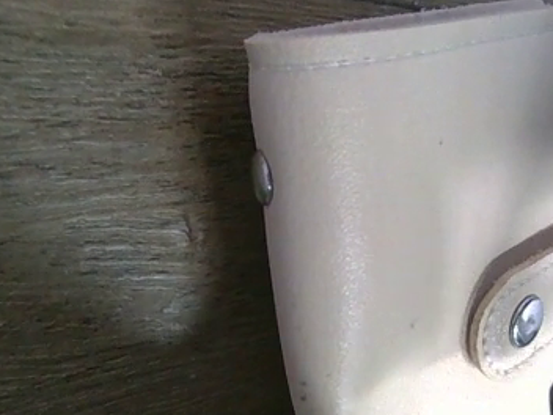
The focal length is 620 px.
[INFO] pixel [200, 252] camera range (mm): 86
[INFO] pixel [88, 260] range from camera (mm): 77
[INFO] pixel [126, 411] depth (from camera) (mm): 83
[INFO] measured depth of pixel [283, 323] (mm): 81
[INFO] pixel [87, 164] depth from viewpoint (mm): 75
